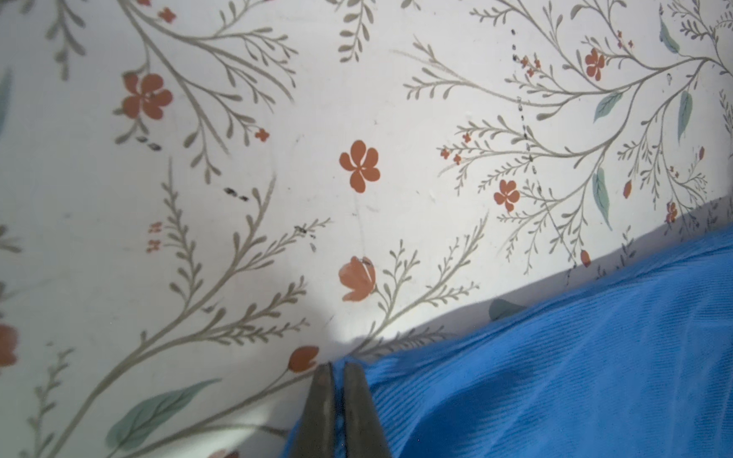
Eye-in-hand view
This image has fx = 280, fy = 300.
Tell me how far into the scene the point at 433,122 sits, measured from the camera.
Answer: It's 4.6 inches away.
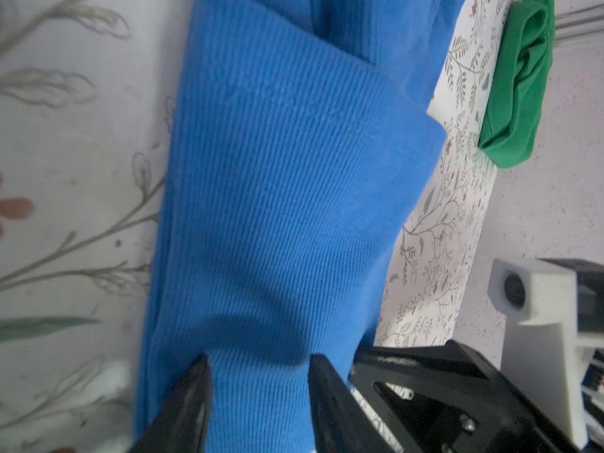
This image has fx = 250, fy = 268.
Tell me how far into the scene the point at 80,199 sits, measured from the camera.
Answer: It's 2.2 inches away.
